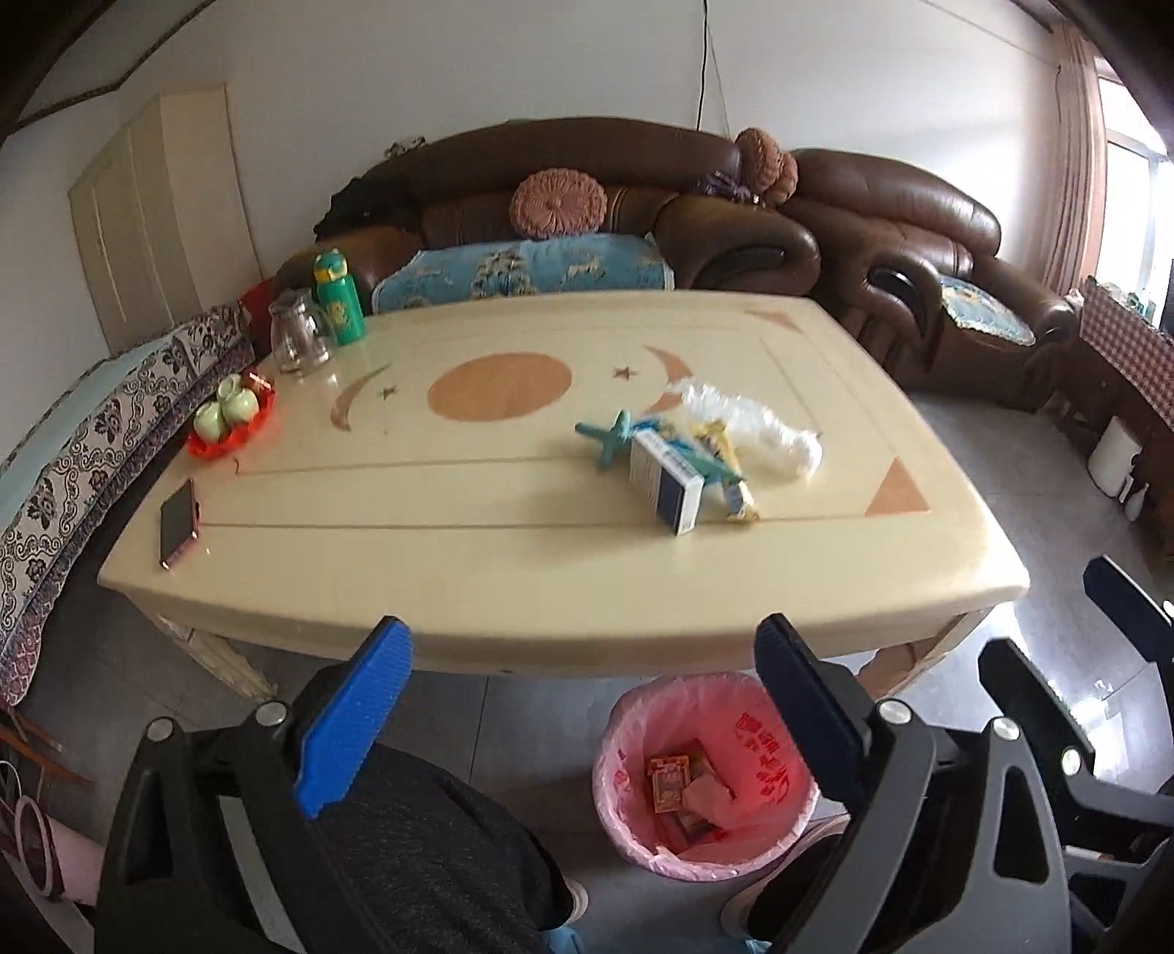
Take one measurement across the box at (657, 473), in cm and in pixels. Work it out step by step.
Real size ≈ 9.1 cm
Edge pixels: (631, 446), (697, 516)
Size in the image = sqrt((697 - 631)^2 + (516 - 446)^2) = 96 px
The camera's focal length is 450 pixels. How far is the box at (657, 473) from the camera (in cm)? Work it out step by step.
Depth = focal length * real size / size in the image = 450 * 9.1 / 96 = 42.7 cm
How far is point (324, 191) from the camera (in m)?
1.67
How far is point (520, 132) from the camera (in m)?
1.40
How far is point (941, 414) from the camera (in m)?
1.32
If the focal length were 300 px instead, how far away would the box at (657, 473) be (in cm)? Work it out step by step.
Depth = focal length * real size / size in the image = 300 * 9.1 / 96 = 28.4 cm
